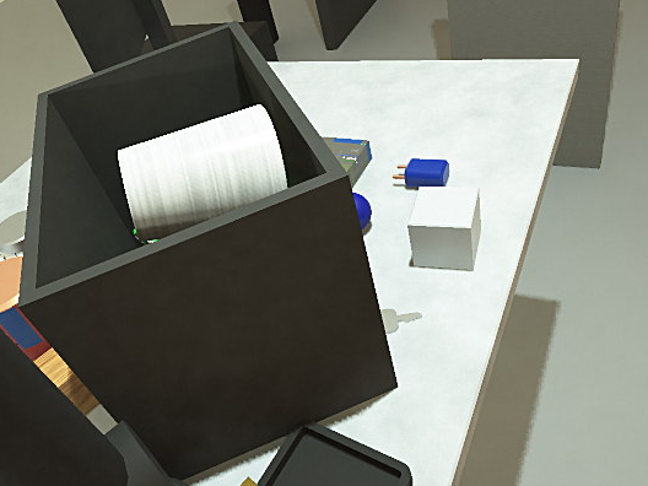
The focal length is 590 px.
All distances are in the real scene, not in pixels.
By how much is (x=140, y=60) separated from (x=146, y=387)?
31.5 centimetres

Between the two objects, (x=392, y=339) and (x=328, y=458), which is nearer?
(x=328, y=458)

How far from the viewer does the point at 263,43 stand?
2414 millimetres

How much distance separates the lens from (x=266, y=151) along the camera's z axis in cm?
37.0

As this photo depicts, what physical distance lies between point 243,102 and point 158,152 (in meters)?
0.256

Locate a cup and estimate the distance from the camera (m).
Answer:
(201, 172), 0.364 m

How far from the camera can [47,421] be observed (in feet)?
0.874

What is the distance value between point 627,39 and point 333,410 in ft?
7.255

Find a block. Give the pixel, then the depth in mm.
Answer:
[446,227], 533 mm

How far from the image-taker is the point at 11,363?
243 mm

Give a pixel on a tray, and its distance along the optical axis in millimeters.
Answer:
[336, 485], 434 millimeters

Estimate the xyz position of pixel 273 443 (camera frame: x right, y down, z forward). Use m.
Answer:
(-0.041, 0.162, 0.473)

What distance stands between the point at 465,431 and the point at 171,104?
0.404 meters

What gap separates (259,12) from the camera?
107.60 inches

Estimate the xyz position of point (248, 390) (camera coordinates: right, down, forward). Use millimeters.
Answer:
(-55, 108, 427)

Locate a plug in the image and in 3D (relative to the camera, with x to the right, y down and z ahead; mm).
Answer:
[425, 172], at (111, -77, 649)

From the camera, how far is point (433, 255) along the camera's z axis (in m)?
0.563

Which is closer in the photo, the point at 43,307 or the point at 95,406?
the point at 43,307

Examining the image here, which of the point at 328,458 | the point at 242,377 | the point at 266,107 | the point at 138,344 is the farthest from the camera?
the point at 266,107

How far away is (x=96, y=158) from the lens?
0.588 m

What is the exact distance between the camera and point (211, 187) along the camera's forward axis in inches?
14.41
